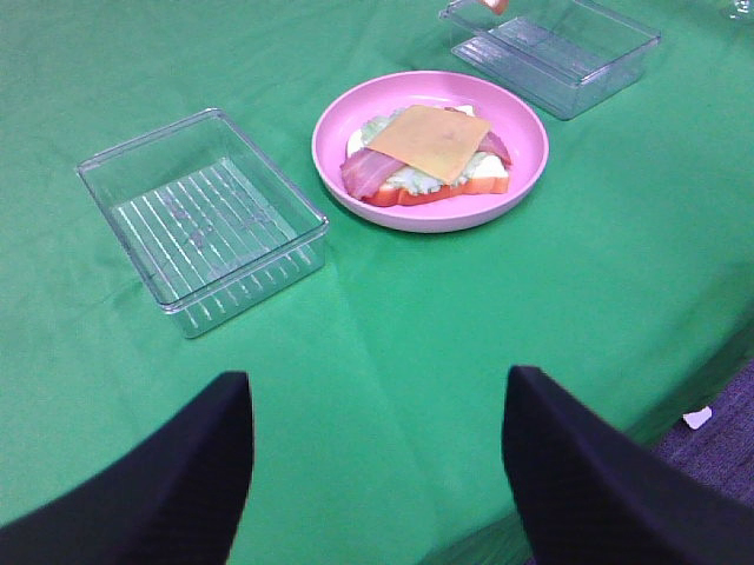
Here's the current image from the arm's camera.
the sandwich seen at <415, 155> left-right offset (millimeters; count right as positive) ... 41
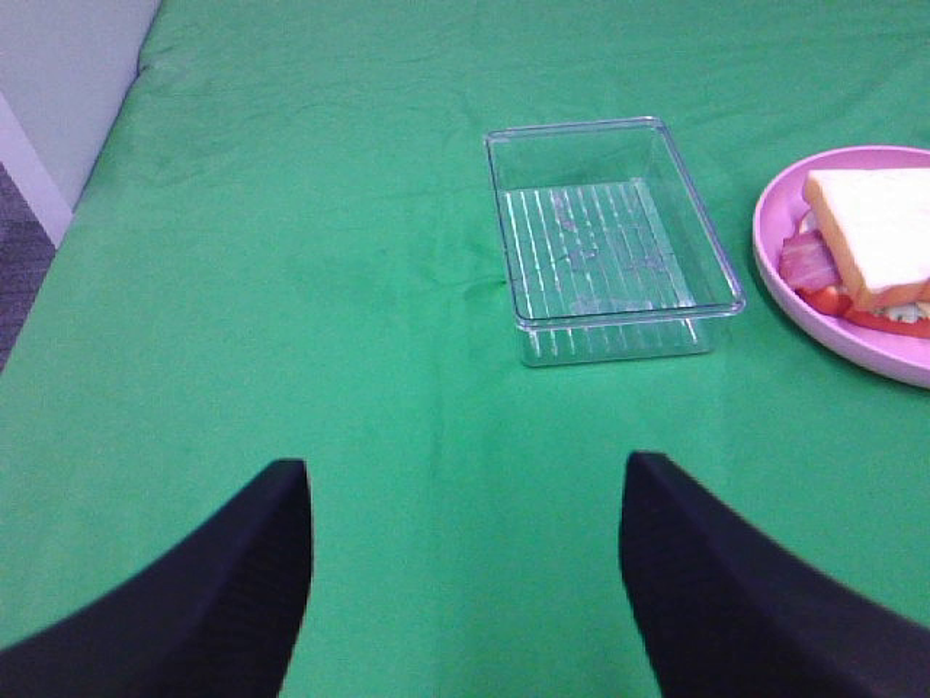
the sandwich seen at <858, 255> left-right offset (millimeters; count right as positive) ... 238
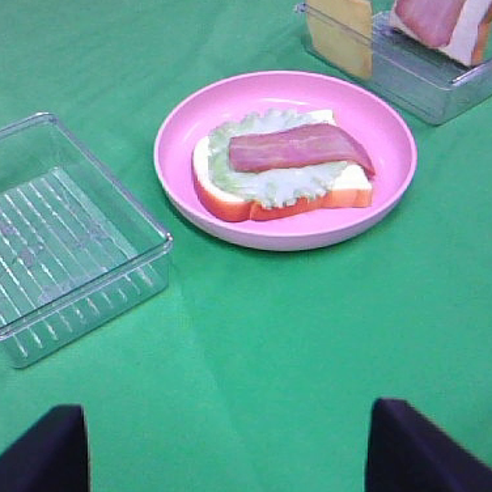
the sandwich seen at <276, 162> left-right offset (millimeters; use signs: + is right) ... 48
